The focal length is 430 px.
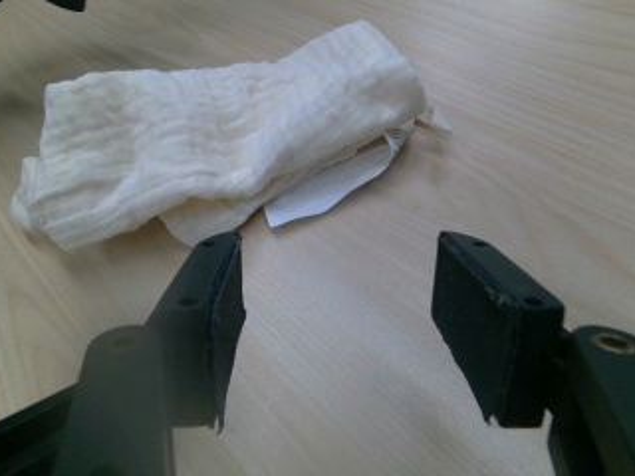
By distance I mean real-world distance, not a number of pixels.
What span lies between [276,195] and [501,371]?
147mm

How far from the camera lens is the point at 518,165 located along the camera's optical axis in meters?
0.194

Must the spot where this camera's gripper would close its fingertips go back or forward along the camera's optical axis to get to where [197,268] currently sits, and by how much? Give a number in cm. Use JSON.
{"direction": "back", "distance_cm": 3.0}

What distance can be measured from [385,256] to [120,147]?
122 millimetres

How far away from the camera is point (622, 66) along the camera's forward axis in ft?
0.722

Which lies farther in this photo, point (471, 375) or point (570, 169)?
point (570, 169)

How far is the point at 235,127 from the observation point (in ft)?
0.651

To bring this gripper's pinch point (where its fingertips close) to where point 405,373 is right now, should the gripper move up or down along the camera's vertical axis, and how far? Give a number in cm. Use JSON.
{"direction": "down", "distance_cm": 4.0}

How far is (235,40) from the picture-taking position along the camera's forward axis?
0.986 ft

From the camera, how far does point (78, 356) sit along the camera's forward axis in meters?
0.173

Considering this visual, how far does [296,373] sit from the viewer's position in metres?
0.154

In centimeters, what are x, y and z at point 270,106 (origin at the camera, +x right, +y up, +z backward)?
(-2.2, 6.3, -20.5)

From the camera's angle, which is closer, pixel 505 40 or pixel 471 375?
pixel 471 375

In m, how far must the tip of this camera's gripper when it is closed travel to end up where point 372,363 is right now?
0.057

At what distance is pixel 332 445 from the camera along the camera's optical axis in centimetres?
13.9

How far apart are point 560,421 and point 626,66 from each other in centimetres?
22.1

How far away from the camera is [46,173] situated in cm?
17.5

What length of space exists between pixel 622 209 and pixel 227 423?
17.0 cm

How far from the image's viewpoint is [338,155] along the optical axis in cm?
20.6

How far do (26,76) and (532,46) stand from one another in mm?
363

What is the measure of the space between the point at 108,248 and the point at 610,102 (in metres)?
0.250

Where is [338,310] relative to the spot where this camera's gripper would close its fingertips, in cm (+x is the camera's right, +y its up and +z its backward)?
(0.3, -2.1, -5.4)

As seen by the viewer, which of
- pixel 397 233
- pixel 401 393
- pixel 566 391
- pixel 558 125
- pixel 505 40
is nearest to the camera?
pixel 566 391

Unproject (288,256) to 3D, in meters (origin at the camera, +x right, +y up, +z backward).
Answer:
(-0.012, -0.008, -0.185)

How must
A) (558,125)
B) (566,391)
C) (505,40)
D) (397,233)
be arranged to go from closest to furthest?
(566,391) < (397,233) < (558,125) < (505,40)

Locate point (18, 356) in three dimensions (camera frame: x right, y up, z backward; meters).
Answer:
(-0.128, -0.051, -0.179)
